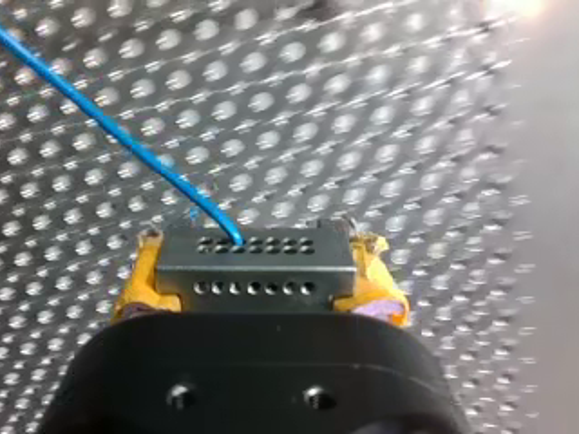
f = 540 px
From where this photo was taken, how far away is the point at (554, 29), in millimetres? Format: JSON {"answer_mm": 290}
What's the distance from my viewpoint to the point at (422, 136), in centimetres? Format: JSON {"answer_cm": 30.7}
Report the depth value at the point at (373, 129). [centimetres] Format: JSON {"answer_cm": 30.0}
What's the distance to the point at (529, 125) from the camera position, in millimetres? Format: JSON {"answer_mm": 306}
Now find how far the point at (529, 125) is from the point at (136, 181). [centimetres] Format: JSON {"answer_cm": 21.8}
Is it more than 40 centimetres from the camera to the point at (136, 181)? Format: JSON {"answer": false}
